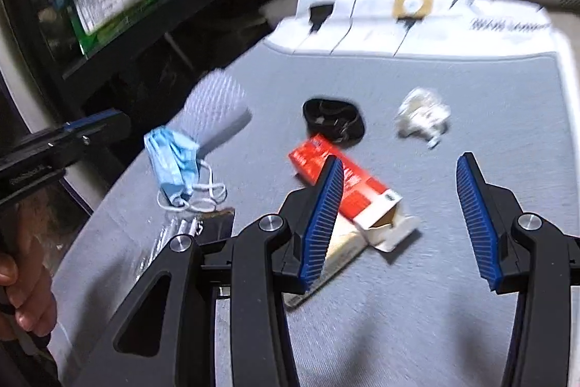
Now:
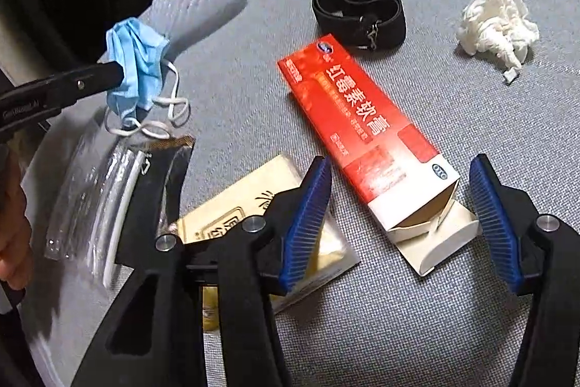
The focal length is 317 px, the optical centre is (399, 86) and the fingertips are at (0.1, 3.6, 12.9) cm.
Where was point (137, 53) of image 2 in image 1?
[174, 154]
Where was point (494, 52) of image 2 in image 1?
[419, 131]
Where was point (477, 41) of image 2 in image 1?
[409, 126]
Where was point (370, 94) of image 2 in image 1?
[348, 165]
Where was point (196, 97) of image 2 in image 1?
[229, 182]
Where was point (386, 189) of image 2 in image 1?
[361, 210]
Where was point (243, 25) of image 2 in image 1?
[252, 132]
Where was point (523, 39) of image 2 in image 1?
[438, 118]
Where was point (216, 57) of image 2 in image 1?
[237, 156]
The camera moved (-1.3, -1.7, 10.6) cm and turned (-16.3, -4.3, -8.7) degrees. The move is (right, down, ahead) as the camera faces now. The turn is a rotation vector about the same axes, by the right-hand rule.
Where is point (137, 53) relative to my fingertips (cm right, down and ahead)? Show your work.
Same point in image 1: (174, 154)
Lens distortion: too large to triangulate
Estimated depth ~ 19.0 cm
Right of the camera ~ -21.3 cm
Down from the camera ~ -2.7 cm
Offset = (right, down, depth) - fingertips = (-21.3, -2.7, 19.0) - (0.1, 3.6, 12.9) = (-21.4, -6.3, 6.1) cm
Is that point where the fingertips would close? no
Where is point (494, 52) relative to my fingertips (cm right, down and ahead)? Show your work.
Same point in image 1: (419, 131)
Lens distortion: too large to triangulate
Estimated depth ~ 17.0 cm
Right of the camera ~ 5.3 cm
Down from the camera ~ -1.9 cm
Offset = (right, down, depth) - fingertips = (5.3, -1.9, 17.0) - (0.1, 3.6, 12.9) = (5.2, -5.5, 4.1) cm
Is that point where the fingertips would close? no
